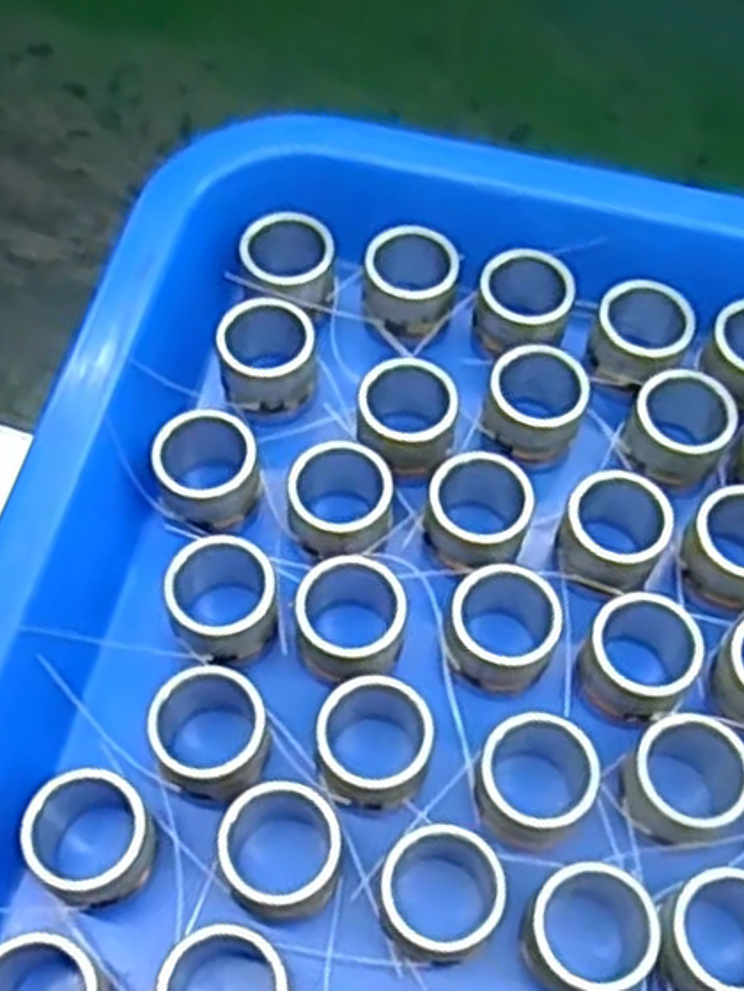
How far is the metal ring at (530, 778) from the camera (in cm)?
25.3
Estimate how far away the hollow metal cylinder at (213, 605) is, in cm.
27.3
